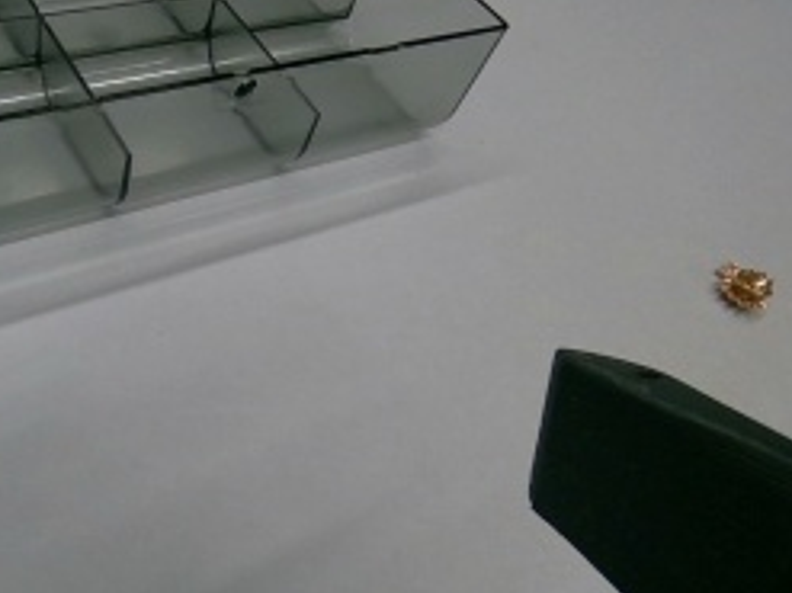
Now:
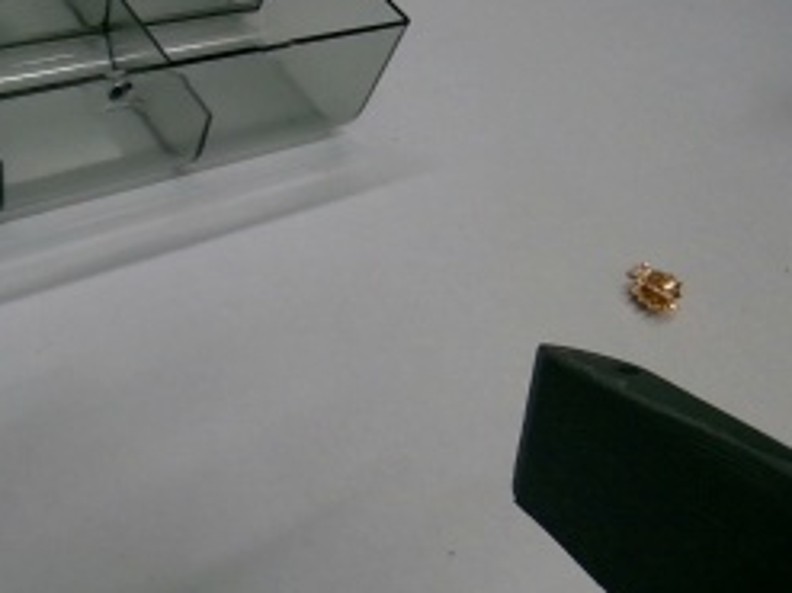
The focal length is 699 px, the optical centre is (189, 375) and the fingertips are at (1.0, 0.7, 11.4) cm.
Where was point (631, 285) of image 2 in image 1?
[720, 284]
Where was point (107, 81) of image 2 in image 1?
[231, 80]
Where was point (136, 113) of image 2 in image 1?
[237, 114]
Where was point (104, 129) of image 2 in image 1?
[207, 129]
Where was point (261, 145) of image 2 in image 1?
[355, 146]
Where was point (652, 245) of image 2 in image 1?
[735, 245]
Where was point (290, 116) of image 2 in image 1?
[380, 119]
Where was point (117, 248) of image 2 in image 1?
[222, 241]
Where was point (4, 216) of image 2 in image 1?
[120, 209]
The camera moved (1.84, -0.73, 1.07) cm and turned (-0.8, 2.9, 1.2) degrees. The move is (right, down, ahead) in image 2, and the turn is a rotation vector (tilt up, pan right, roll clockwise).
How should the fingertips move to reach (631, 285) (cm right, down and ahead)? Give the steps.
In image 1: (720, 284)
Lens distortion: small
With the camera's turn undone = (720, 284) rotated by (0.8, -2.9, -1.2) degrees = (665, 267)
Parallax in x = 665 - 631 = 34 px
Pixels from centre = 665 - 189 = 476 px
Depth = (focal length * move right - pixels from centre * move ahead) / parallax = (699 * 1.84 - 476 * 1.07) / 34 = (1286.16 - 509.32) / 34 = 776.84 / 34 = 22.8 cm
Right of the camera: about 14.6 cm
Down from the camera: about -3.0 cm
From the fingertips = (right, down, depth) - fingertips = (14.6, -3.0, 22.8) - (1.0, 0.7, 11.4) = (13.6, -3.7, 11.4) cm
Is that point where the fingertips would close? no
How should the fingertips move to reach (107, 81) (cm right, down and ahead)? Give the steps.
In image 1: (231, 80)
Lens distortion: small
With the camera's turn undone = (231, 80) rotated by (0.8, -2.9, -1.2) degrees = (189, 68)
Parallax in x = 189 - 107 = 82 px
Pixels from centre = 189 - 189 = 0 px
Depth = (focal length * move right - pixels from centre * move ahead) / parallax = (699 * 1.84 - 0 * 1.07) / 82 = (1286.16 - 0) / 82 = 1286.16 / 82 = 15.7 cm
Right of the camera = (x - centre x) * depth / focal length = (107 - 189) * 15.7 / 699 = -1.8 cm
Down from the camera = (y - centre y) * depth / focal length = (81 - 375) * 15.7 / 699 = -6.6 cm
From the fingertips = (right, down, depth) - fingertips = (-1.8, -6.6, 15.7) - (1.0, 0.7, 11.4) = (-2.8, -7.3, 4.3) cm
Is that point where the fingertips would close? no
